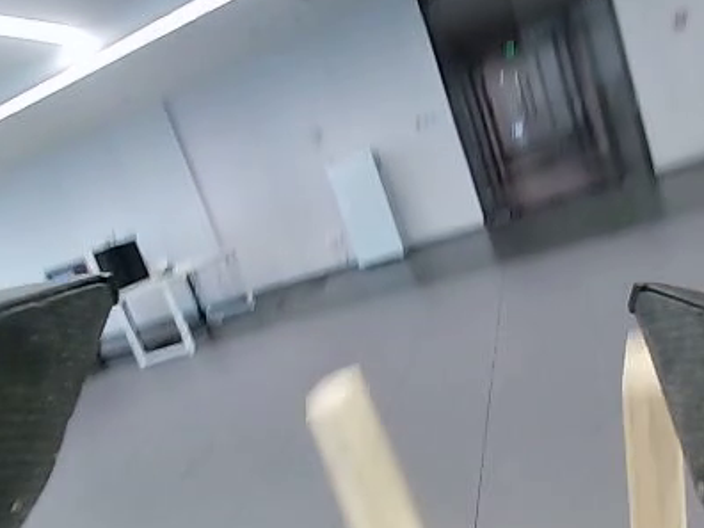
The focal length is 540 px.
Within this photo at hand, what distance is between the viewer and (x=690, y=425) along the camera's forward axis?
0.079 m

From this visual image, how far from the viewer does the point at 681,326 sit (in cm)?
8.1

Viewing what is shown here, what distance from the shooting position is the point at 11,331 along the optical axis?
73mm

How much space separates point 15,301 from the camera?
2.92 inches

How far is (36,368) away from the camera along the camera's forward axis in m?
0.078

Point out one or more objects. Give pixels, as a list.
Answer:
- legs [372,484]

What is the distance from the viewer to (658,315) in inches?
3.43

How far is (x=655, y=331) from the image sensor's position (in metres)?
0.088

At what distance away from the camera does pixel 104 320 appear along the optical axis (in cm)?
9.6
